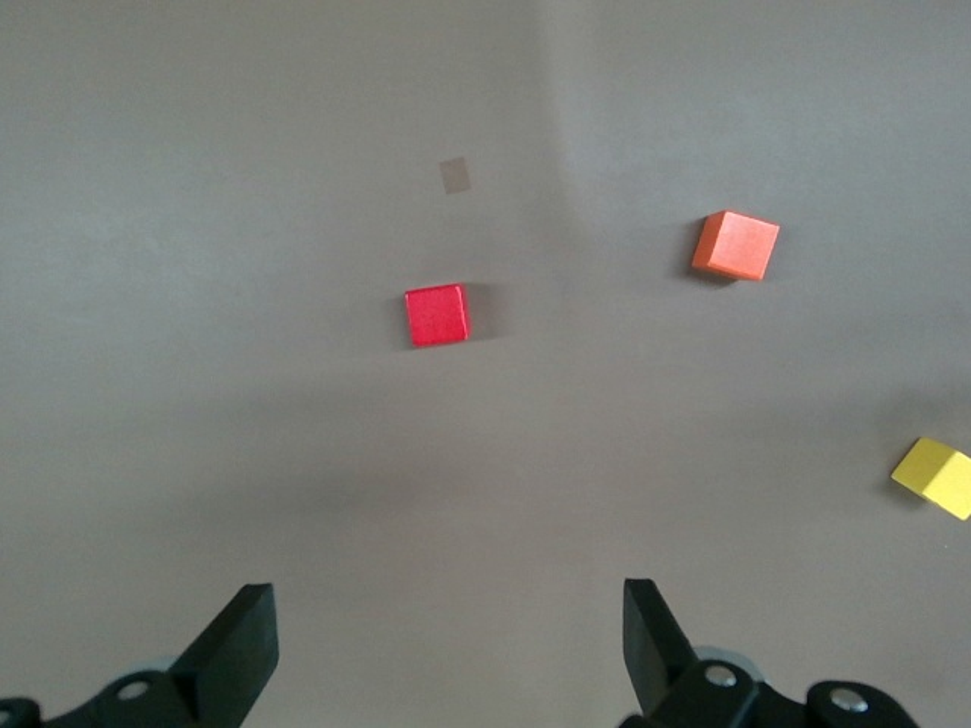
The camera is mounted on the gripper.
(1) Robot, how far forward along the gripper's pointing direction is the red block at (436, 310) from your fingertips? Give it in cm.
Solution: Around 35.7 cm forward.
(2) How far forward until the jaws are level with the orange cube? Give it in cm.
Solution: Close to 34.6 cm.
(3) Estimate how far the red block at (436, 310) sits to the left or right of the gripper tips. Give it in cm.
Solution: That's 3.7 cm left.
(4) Compared with the jaws, is the orange cube on the left or the right?
Solution: Pretty sure it's right.
(5) Find how much the red block at (436, 310) is above or below the end effector axis, per the wrist camera. Give it in cm.
Solution: Just 8.4 cm up.
